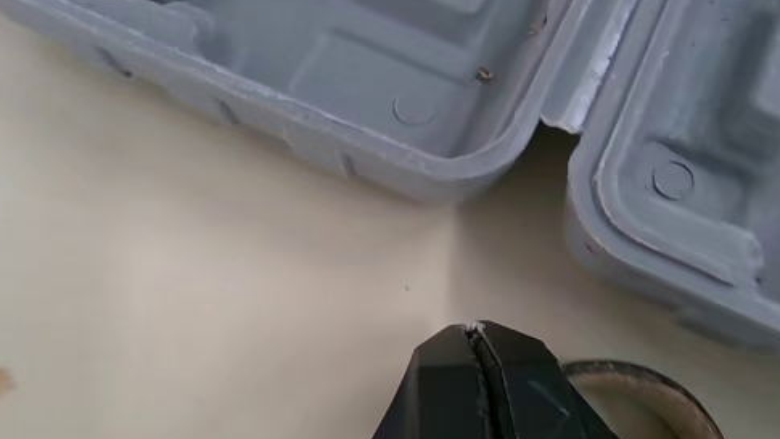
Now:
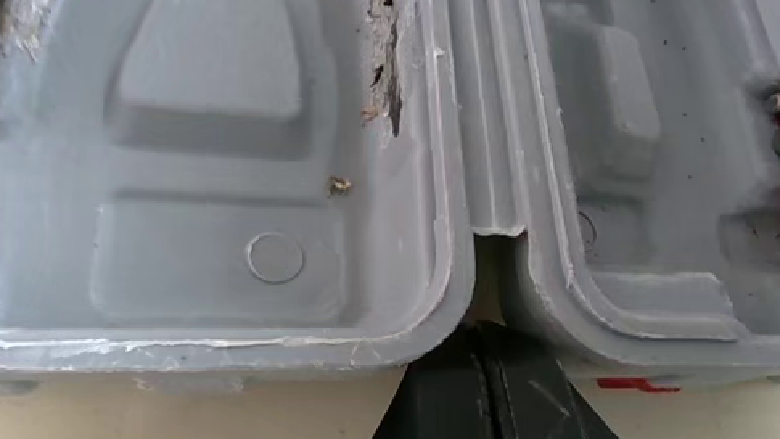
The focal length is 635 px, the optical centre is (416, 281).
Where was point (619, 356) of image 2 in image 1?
moved
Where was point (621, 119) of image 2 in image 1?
moved
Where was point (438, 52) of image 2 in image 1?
moved
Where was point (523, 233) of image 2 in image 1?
moved
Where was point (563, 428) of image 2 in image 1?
on the gripper
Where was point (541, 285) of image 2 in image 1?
moved
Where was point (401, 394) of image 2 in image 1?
on the gripper
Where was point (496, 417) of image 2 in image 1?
on the gripper
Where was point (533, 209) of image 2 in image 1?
moved
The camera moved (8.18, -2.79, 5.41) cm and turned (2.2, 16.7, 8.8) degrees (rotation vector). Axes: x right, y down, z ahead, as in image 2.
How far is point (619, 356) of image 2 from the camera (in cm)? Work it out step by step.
In image 1: it moved, so can't triangulate
Depth: about 7.9 cm
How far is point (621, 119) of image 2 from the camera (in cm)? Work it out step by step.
In image 1: it moved, so can't triangulate
Depth: about 10.6 cm
